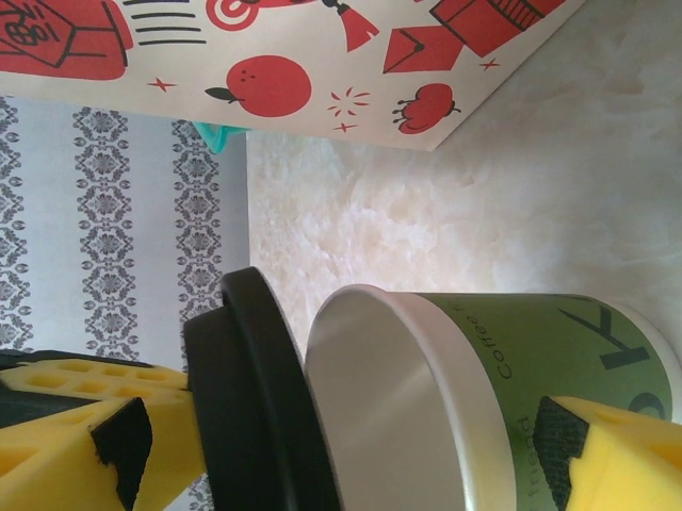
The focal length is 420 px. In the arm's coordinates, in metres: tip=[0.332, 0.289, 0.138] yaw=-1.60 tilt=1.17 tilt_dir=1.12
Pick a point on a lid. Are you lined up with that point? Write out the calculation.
Lid: at (266, 457)
Spot straight below the gripper: (646, 352)
Gap right in the picture ≈ 0.013 m (as if seen from straight overhead; perspective puts the point's pixel left of the landing spot)
Gap up in the picture ≈ 0.002 m
Picture right, in the arm's axes = (cos(yaw), sin(yaw)) = (cos(-1.60), sin(-1.60)) = (-0.029, -1.000)
Picture up, in the arm's axes = (-sin(yaw), cos(yaw)) = (1.000, -0.029)
Move = gap right * picture right + gap up * picture up = 0.013 * (-0.029, -1.000) + 0.002 * (1.000, -0.029) = (0.002, -0.013) m
Goal = tip + move = (0.332, 0.289) + (0.002, -0.013) = (0.334, 0.276) m
Distance to move = sqrt(0.002^2 + (-0.013)^2) = 0.013 m
Lined up (within 0.02 m)? 0.013 < 0.02, so yes
